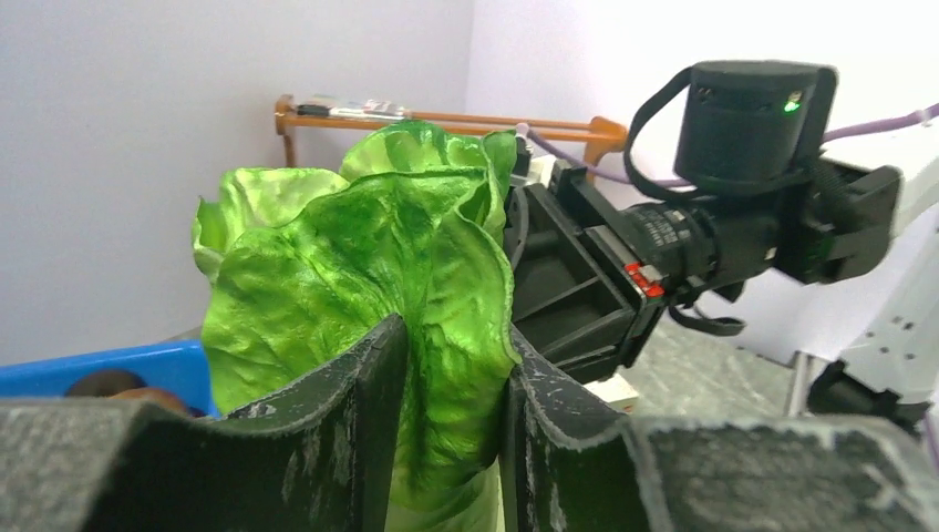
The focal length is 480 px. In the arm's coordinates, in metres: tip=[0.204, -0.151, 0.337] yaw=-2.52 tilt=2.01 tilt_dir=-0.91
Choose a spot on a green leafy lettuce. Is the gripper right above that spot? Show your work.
Green leafy lettuce: pixel (330, 249)
Spot straight below the gripper: (448, 325)
Offset right in the image ≈ -0.039 m
Offset up in the image ≈ 0.008 m
Image right, in the arm's axes = (cos(yaw), sin(yaw)) = (cos(-2.52), sin(-2.52)) = (-0.813, -0.582)
Image up, in the arm's axes = (-sin(yaw), cos(yaw)) = (0.582, -0.813)
Move = offset right × image right + offset up × image up = -0.039 × (-0.813, -0.582) + 0.008 × (0.582, -0.813) = (0.036, 0.016) m
Goal = tip + move = (0.204, -0.151) + (0.036, 0.016) = (0.240, -0.135) m
Distance to move = √(0.036² + 0.016²) = 0.039 m
Lined up (within 0.02 m)? 0.039 ≥ 0.02, so no
